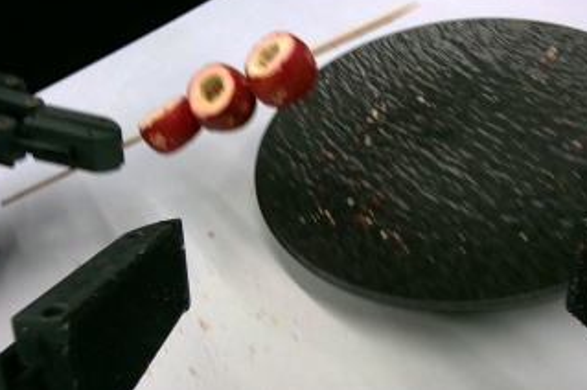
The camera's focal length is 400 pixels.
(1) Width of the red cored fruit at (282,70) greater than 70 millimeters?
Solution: no
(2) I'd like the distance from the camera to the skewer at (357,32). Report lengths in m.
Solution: 0.342
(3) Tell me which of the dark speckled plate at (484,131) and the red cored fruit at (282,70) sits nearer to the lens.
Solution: red cored fruit
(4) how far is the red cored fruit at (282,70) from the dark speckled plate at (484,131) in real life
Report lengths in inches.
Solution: 4.6
